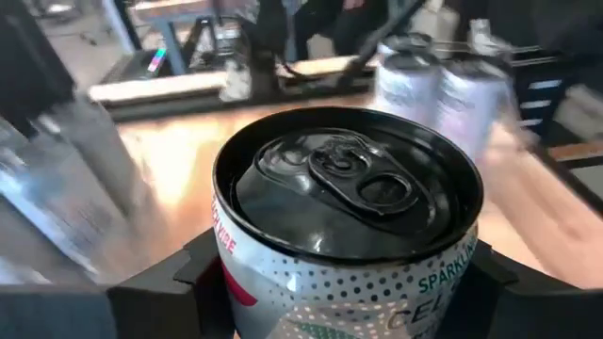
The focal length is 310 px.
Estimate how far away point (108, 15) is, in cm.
267.4
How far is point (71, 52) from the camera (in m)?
3.549
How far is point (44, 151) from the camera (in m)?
0.233
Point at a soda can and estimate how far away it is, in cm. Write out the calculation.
Position in the image: (476, 79)
Edges: (440, 92), (498, 115)
Size in the image = sqrt((498 - 440)^2 + (115 - 92)^2) = 62 px
Actual size ≈ 5.2 cm
Distance from the camera = focal length * actual size / size in the image = 310 * 5.2 / 62 = 26.0 cm
